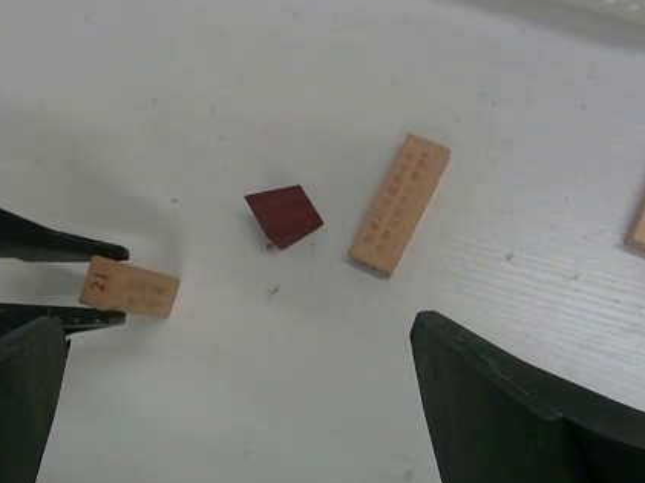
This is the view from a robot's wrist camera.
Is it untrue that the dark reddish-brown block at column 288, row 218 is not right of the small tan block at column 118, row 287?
yes
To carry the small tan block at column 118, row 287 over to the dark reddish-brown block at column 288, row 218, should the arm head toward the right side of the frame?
yes
